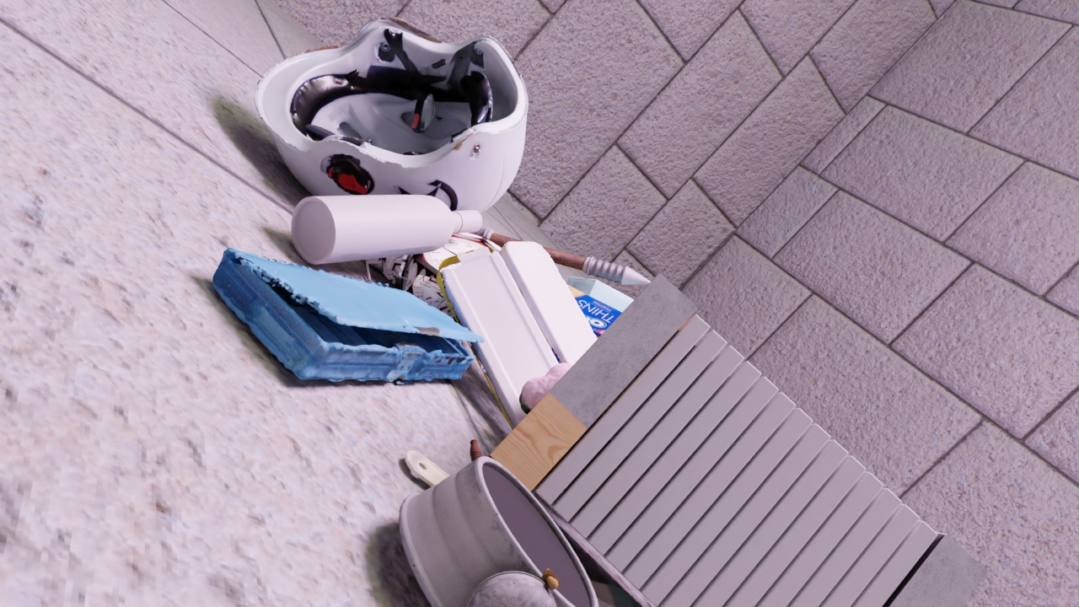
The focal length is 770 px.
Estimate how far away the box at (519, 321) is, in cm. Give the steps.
Edge pixels: (445, 268), (521, 420)
True size ≈ 14.6 cm
Size in pixels = √((521 − 445)² + (420 − 268)²) = 170 px
Depth = focal length × true size ÷ size in pixels = 770 × 14.6 ÷ 170 = 66.1 cm
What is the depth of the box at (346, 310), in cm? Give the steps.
Edge pixels: (213, 276), (480, 341)
True size ≈ 18.9 cm
Size in pixels = √((480 − 213)² + (341 − 276)²) = 275 px
Depth = focal length × true size ÷ size in pixels = 770 × 18.9 ÷ 275 = 52.9 cm
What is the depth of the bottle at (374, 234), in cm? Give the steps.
Edge pixels: (290, 230), (481, 227)
True size ≈ 16.6 cm
Size in pixels = √((481 − 290)² + (230 − 227)²) = 191 px
Depth = focal length × true size ÷ size in pixels = 770 × 16.6 ÷ 191 = 66.9 cm
